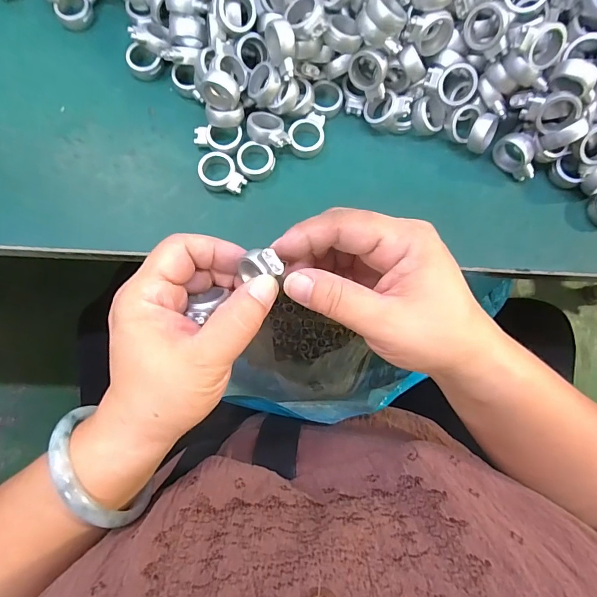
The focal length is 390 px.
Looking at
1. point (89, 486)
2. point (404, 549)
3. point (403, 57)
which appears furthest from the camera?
point (403, 57)

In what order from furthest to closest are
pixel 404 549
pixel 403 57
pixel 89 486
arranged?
pixel 403 57
pixel 89 486
pixel 404 549

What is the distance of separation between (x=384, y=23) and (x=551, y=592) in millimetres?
299

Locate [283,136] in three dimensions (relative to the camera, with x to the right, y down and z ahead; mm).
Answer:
(-10, -113, 275)

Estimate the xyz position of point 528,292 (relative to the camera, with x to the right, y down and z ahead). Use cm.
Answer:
(59.5, -1.6, 101.9)

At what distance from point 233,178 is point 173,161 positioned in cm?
4.9

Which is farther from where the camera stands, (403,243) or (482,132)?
(482,132)

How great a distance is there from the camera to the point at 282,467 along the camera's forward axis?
26.7cm

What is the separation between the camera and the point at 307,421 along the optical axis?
31.9 cm

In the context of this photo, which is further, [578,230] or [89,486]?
[578,230]

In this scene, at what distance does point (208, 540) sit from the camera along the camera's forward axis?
0.18 m

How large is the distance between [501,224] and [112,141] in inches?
11.46

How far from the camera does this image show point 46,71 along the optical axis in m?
0.30

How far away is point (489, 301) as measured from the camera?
14.60 inches

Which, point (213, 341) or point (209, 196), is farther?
point (209, 196)

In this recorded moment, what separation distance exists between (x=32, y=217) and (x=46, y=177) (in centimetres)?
3.0

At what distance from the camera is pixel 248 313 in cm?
18.7

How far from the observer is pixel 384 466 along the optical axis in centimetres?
23.1

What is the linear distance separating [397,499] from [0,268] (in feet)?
3.58

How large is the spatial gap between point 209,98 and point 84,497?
0.25m

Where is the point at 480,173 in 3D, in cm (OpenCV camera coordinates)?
(13.4, -9.2, 29.0)

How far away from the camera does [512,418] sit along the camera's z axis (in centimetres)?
20.8

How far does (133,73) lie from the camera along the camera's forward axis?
0.30 m
